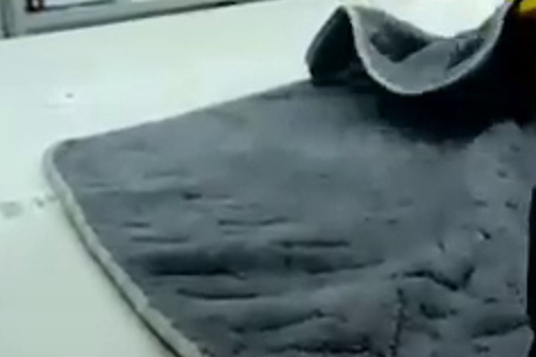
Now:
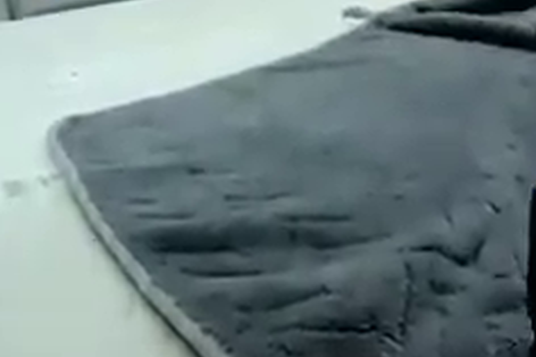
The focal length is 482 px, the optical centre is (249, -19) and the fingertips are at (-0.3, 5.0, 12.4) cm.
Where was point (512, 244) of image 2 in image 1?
[502, 269]
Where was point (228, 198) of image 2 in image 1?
[223, 223]
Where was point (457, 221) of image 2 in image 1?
[449, 248]
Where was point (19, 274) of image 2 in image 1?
[17, 294]
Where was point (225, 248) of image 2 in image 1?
[221, 272]
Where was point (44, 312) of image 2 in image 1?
[42, 332]
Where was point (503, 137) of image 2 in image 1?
[494, 165]
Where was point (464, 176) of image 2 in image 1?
[457, 203]
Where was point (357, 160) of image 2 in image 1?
[352, 185]
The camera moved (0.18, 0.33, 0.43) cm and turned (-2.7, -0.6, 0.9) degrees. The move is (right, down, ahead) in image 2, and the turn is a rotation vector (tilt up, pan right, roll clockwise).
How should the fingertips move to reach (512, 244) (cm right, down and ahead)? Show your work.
In image 1: (502, 269)
Lens distortion: too large to triangulate
Depth ≈ 13.6 cm
Right of the camera ≈ 9.5 cm
Down from the camera ≈ 9.5 cm
From the fingertips = (right, down, depth) - fingertips = (9.5, 9.5, 13.6) - (-0.3, 5.0, 12.4) = (9.8, 4.5, 1.2) cm
Between the fingers? no
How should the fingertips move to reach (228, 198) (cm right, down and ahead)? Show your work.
In image 1: (223, 223)
Lens distortion: too large to triangulate
Depth ≈ 20.4 cm
Right of the camera ≈ -1.0 cm
Down from the camera ≈ 9.9 cm
From the fingertips = (right, down, depth) - fingertips = (-1.0, 9.9, 20.4) - (-0.3, 5.0, 12.4) = (-0.7, 4.9, 8.0) cm
Between the fingers? no
